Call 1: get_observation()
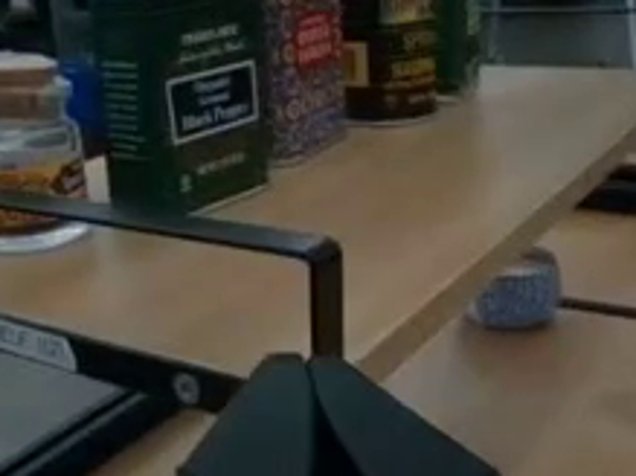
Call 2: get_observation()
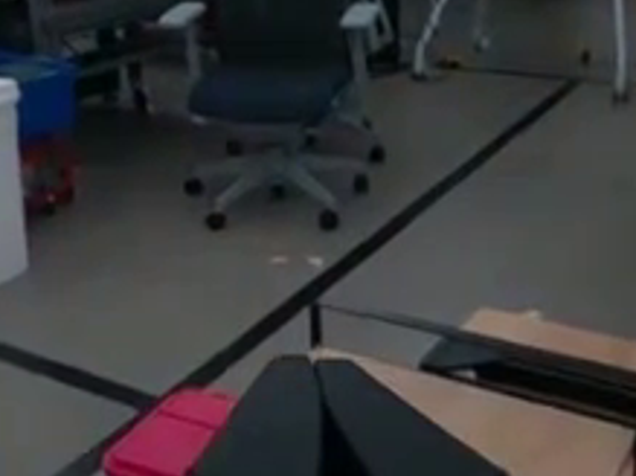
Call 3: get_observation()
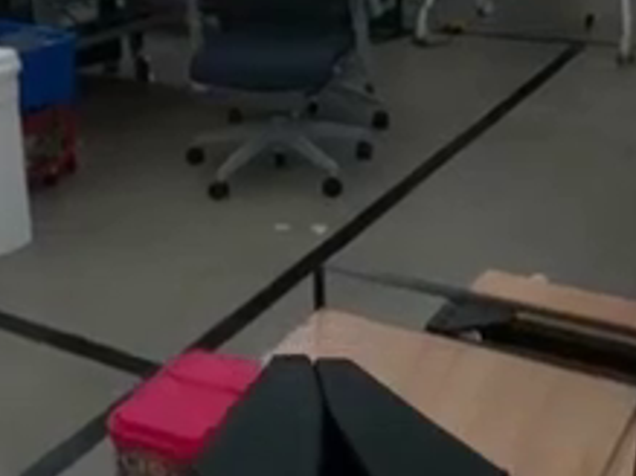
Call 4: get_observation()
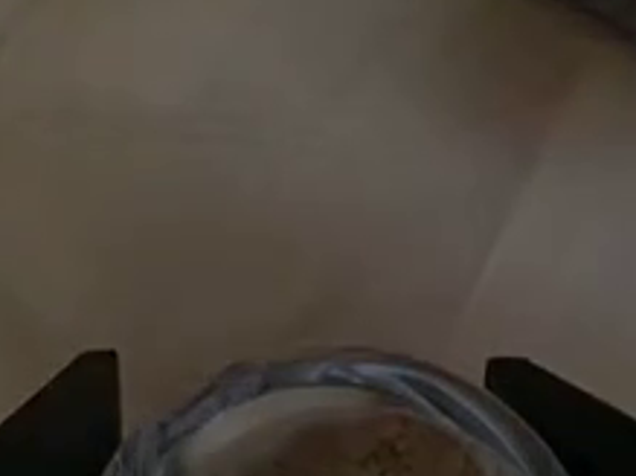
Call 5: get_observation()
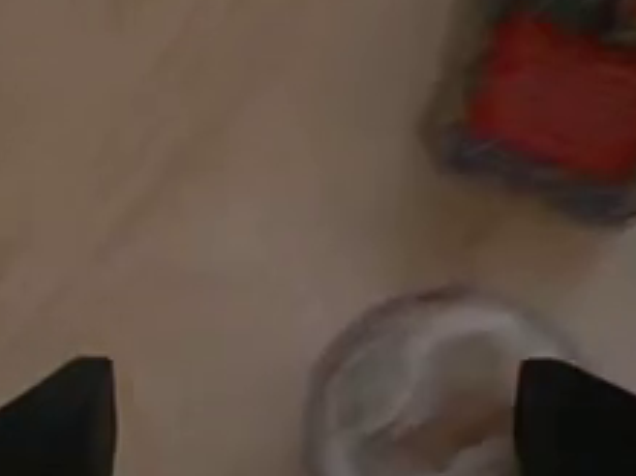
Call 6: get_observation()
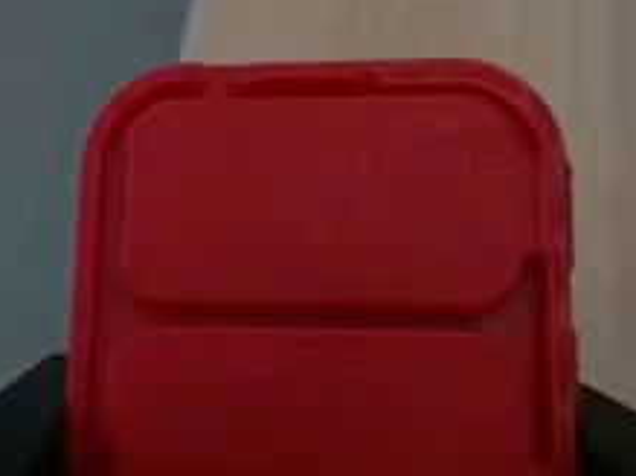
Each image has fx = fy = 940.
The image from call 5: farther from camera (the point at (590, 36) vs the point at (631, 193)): The point at (631, 193)
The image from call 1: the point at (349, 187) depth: 35 cm
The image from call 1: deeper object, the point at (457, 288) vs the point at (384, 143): The point at (384, 143)
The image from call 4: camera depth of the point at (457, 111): 13 cm
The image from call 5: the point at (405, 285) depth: 19 cm
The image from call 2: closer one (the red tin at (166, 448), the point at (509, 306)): The red tin at (166, 448)
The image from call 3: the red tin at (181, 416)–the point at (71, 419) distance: 176 cm
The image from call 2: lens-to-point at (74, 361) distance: 235 cm
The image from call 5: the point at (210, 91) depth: 20 cm
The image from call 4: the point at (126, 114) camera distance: 13 cm
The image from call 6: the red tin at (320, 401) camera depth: 8 cm
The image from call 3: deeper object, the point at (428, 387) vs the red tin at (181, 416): The point at (428, 387)
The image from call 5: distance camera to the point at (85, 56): 20 cm
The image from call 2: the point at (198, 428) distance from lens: 38 cm
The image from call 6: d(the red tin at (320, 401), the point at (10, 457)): 3 cm
